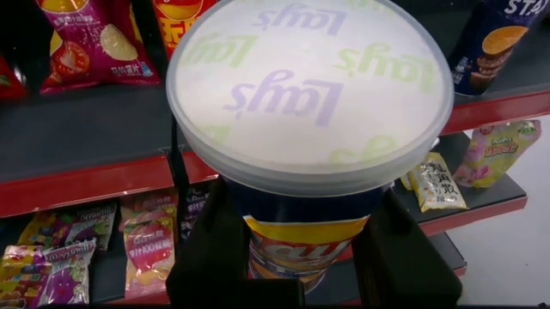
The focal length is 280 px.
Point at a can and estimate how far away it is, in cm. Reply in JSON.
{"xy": [501, 20], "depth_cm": 34.3}
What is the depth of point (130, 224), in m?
0.68
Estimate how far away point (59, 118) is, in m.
0.36
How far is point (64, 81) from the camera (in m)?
0.40
